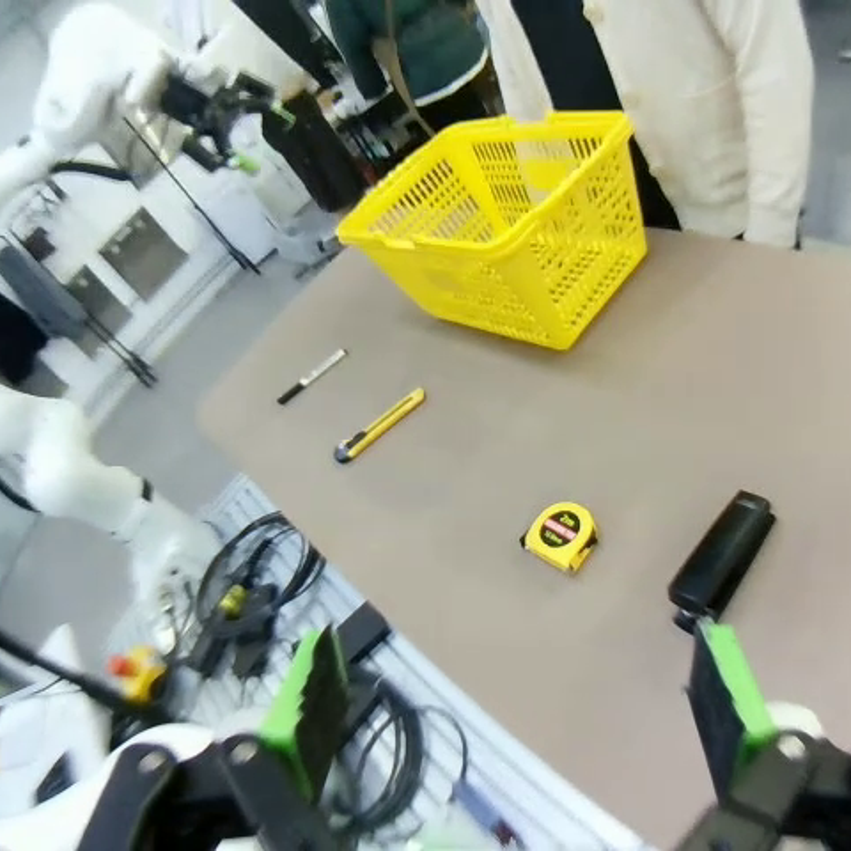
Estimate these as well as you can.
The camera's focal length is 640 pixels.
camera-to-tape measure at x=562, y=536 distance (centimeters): 56.6
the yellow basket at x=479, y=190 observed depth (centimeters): 91.8
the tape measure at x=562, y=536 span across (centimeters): 5.9
